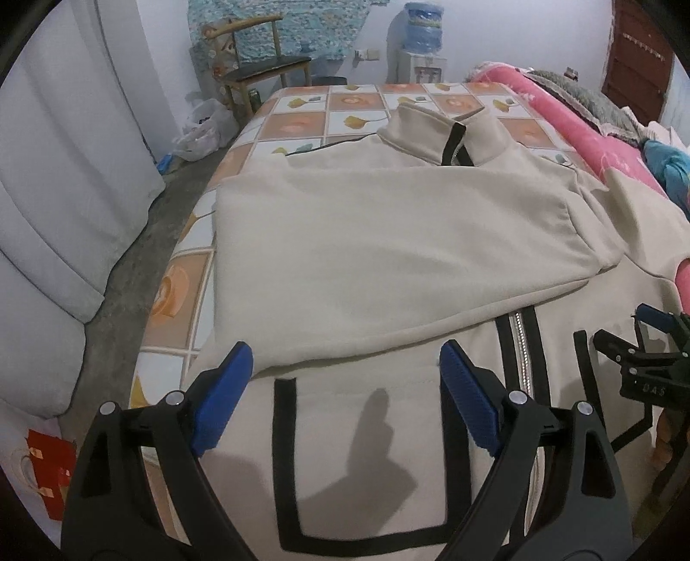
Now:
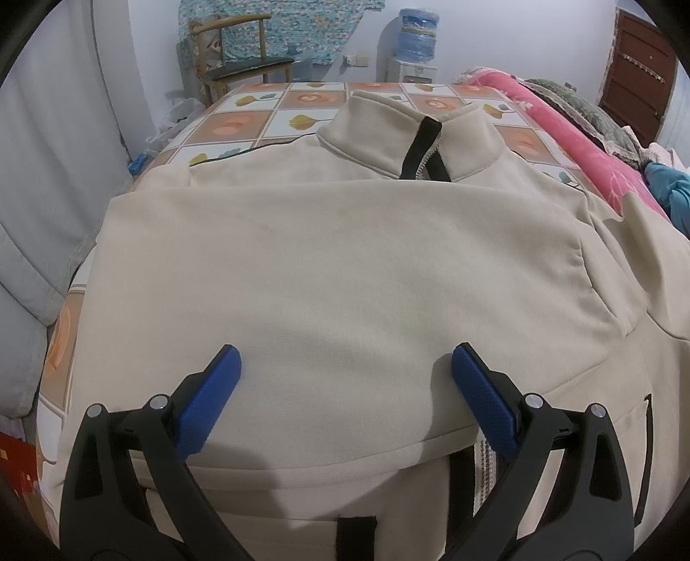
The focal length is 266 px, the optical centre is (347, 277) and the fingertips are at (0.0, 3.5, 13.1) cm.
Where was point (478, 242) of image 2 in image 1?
[496, 204]
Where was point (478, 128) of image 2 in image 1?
[490, 127]
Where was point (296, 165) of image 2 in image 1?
[370, 156]
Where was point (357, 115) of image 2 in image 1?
[408, 121]
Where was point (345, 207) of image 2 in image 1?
[414, 183]
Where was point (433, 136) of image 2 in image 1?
[461, 136]
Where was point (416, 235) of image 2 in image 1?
[459, 200]
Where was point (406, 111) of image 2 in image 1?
[442, 118]
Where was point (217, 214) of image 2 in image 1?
[327, 188]
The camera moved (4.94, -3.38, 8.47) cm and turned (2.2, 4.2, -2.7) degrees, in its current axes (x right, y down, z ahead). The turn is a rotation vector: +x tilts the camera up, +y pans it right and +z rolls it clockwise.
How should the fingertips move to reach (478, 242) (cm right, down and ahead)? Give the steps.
In image 1: (496, 204)
Lens distortion: too large to triangulate
Depth by eye ≈ 14.1 cm
Right of the camera ≈ 7.6 cm
Down from the camera ≈ -2.1 cm
Offset = (right, down, depth) - fingertips = (7.6, -2.1, 14.1) - (0.0, 3.5, 13.1) = (7.6, -5.6, 1.0) cm
If I closed now, would that point be between the fingertips? no
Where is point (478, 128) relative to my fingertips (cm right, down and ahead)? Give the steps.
In image 1: (490, 127)
Lens distortion: too large to triangulate
Depth by eye ≈ 18.6 cm
Right of the camera ≈ 11.5 cm
Down from the camera ≈ -13.1 cm
Offset = (right, down, depth) - fingertips = (11.5, -13.1, 18.6) - (0.0, 3.5, 13.1) = (11.5, -16.6, 5.5) cm
If I closed now, would that point be between the fingertips? no
